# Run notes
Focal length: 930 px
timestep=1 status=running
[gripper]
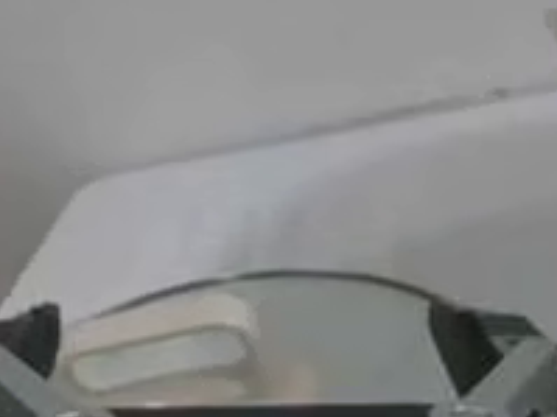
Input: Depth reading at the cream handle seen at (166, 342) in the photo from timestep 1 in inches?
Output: approx. 14.2 in
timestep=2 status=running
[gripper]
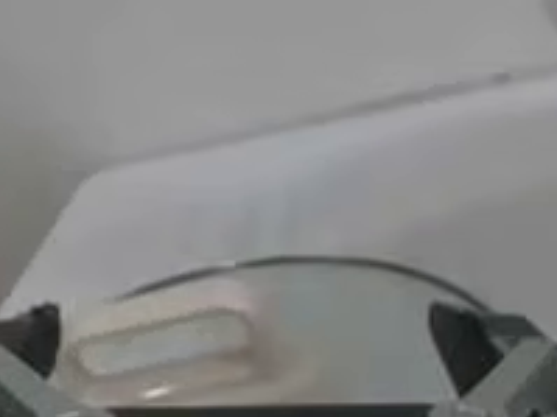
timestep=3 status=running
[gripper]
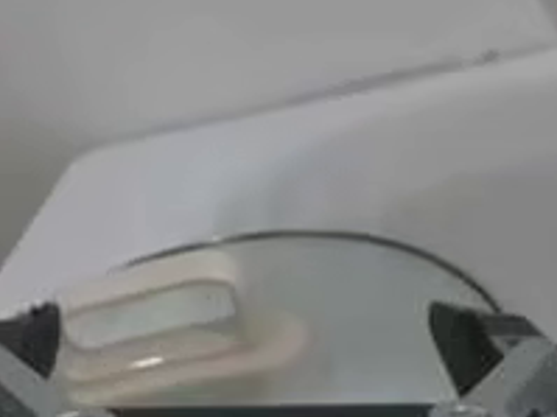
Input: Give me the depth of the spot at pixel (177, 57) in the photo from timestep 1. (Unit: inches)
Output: approx. 27.5 in
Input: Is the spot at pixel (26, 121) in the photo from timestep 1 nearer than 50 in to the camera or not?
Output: yes
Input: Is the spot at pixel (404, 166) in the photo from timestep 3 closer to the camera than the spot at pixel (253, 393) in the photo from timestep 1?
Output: no
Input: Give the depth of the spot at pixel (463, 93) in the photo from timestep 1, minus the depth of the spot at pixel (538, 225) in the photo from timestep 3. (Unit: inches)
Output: 9.2 in
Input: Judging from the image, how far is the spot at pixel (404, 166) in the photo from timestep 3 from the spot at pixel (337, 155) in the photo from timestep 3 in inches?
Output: approx. 2.3 in
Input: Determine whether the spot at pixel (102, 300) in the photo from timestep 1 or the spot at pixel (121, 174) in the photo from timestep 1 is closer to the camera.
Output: the spot at pixel (102, 300) in the photo from timestep 1
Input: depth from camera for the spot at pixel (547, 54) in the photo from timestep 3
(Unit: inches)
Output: approx. 26.4 in
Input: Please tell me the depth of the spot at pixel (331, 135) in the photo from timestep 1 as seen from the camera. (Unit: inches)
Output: approx. 27.6 in
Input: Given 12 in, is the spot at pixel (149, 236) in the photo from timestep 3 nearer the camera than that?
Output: no
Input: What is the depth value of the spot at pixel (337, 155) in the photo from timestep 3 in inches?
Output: approx. 23.7 in
